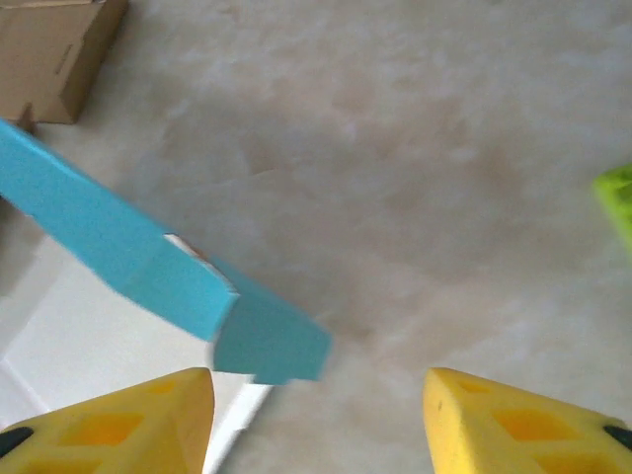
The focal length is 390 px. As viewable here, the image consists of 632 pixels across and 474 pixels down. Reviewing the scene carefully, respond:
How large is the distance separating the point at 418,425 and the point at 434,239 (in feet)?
0.35

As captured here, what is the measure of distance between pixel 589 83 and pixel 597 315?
145 mm

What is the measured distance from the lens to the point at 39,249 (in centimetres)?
33.0

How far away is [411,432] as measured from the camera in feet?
0.69

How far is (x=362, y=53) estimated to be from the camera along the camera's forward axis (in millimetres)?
297

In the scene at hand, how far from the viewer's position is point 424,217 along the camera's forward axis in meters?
0.24

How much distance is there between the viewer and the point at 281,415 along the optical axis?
23.1 centimetres

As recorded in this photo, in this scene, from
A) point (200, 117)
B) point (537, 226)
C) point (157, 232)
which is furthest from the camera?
point (200, 117)

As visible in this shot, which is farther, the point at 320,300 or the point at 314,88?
the point at 314,88

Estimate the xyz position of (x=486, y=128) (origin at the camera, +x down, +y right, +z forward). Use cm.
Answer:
(-7.3, 11.0, 25.0)

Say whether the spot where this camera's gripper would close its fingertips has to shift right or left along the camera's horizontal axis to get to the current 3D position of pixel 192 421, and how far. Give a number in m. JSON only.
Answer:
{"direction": "left", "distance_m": 0.026}

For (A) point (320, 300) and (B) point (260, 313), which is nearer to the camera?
(B) point (260, 313)

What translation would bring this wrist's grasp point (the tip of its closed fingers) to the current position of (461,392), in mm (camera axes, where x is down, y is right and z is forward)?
(-5, 28, -17)

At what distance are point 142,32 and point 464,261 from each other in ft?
1.23

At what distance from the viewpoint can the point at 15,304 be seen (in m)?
0.32

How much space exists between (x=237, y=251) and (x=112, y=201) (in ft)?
0.42

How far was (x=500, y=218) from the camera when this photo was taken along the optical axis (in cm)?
23.0

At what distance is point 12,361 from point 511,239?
1.215 ft

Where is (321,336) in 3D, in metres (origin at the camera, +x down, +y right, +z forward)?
(0.054, 0.003, 0.223)

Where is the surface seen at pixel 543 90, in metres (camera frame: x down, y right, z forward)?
(-0.097, 0.146, 0.247)

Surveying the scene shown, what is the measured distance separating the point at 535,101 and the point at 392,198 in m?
0.11

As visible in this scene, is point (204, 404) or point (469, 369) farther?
point (469, 369)

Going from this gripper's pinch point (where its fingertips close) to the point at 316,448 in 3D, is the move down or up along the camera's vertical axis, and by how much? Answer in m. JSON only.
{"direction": "down", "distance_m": 0.083}

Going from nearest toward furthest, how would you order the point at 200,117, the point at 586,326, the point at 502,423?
1. the point at 502,423
2. the point at 586,326
3. the point at 200,117

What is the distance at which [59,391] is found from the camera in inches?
10.96

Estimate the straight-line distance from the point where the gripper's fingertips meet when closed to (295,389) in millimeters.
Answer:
150

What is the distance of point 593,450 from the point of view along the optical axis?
2.30 inches
